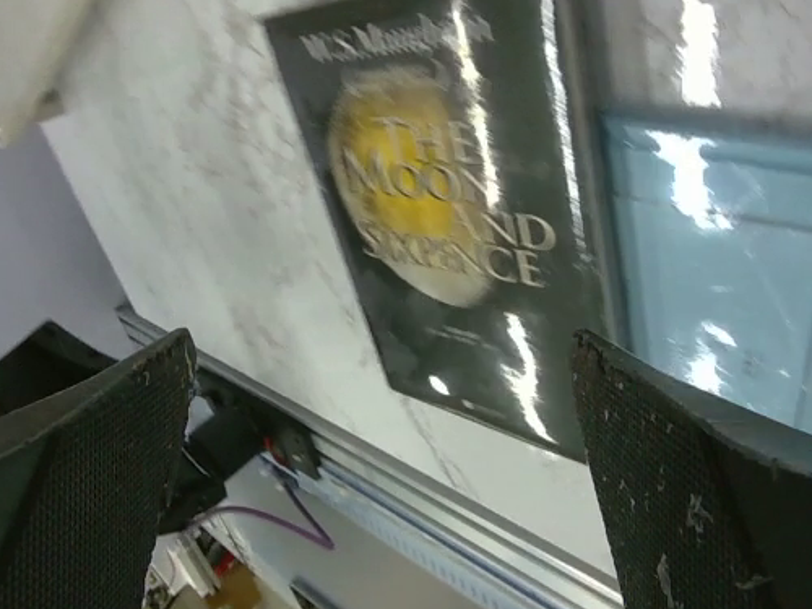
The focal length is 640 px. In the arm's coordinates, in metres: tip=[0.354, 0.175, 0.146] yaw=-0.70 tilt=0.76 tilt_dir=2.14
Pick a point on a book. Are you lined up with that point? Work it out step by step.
Book: pixel (439, 95)
Going straight down, the gripper lands at: (594, 170)
Offset right in the picture ≈ -0.062 m
Offset up in the picture ≈ 0.011 m
Picture right, in the arm's axes = (cos(yaw), sin(yaw)) = (cos(-0.70), sin(-0.70)) = (0.765, -0.644)
Picture up, in the arm's axes = (-sin(yaw), cos(yaw)) = (0.644, 0.765)
Move = offset right × picture right + offset up × picture up = -0.062 × (0.765, -0.644) + 0.011 × (0.644, 0.765) = (-0.040, 0.048) m
Target = tip + move = (0.354, 0.175) + (-0.040, 0.048) = (0.314, 0.223) m
Distance to move = √((-0.040)² + 0.048²) = 0.062 m
Lined up (within 0.02 m)? 0.062 ≥ 0.02, so no
